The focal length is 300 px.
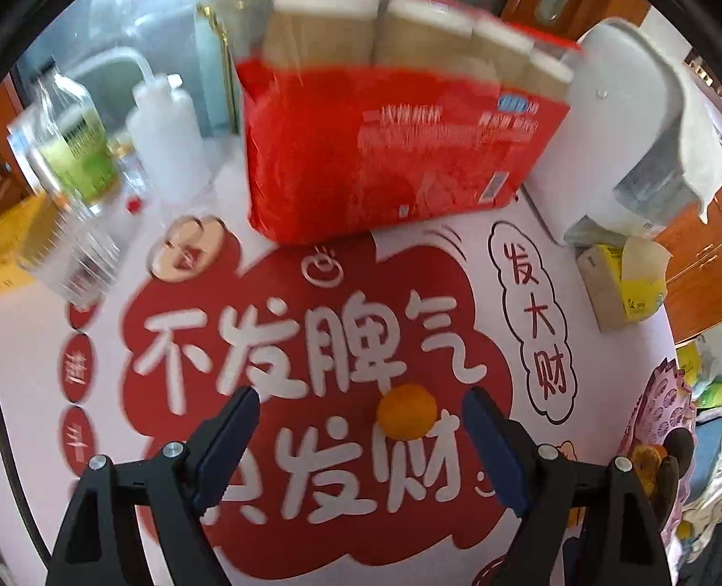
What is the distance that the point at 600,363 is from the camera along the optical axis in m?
0.255

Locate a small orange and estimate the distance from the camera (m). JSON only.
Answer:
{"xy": [407, 412], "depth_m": 0.171}

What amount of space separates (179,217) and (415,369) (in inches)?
10.13

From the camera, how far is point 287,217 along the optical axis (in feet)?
0.692

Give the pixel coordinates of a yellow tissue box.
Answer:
[623,285]

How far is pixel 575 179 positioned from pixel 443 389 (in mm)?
260

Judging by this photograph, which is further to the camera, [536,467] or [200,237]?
[200,237]

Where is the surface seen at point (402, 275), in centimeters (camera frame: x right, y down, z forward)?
(3.5, -1.5, 25.3)

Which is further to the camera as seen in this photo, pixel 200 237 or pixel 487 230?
pixel 487 230

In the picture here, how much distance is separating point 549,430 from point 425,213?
23.8cm

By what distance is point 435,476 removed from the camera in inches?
7.33

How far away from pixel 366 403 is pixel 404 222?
0.161 metres

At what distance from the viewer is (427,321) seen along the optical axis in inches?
9.39

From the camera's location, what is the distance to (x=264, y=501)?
160 millimetres

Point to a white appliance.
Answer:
[647, 131]

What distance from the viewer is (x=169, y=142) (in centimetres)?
18.8

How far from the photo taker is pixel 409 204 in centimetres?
23.8

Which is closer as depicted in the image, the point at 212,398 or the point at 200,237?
the point at 212,398

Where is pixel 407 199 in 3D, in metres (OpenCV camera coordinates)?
(0.038, -0.077, 0.232)

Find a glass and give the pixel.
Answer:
(78, 256)

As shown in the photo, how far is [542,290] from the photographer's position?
0.910 feet
